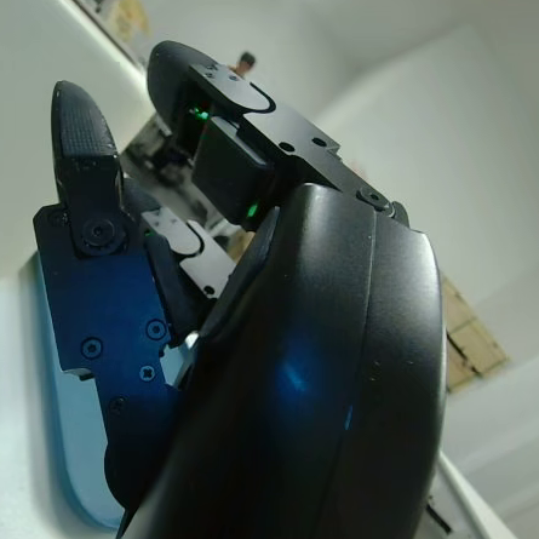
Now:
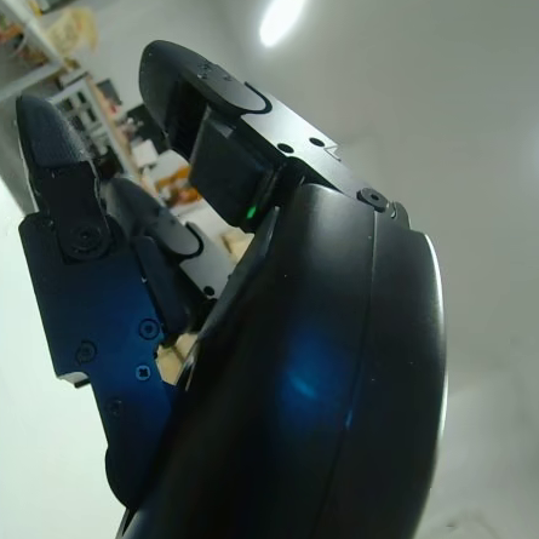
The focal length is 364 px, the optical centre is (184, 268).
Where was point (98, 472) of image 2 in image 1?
hidden
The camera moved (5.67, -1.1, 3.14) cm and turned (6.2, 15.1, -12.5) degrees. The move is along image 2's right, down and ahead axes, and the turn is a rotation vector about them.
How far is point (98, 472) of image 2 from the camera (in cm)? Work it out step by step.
Same point in image 1: hidden, so can't triangulate
Estimated depth ~ 47.4 cm
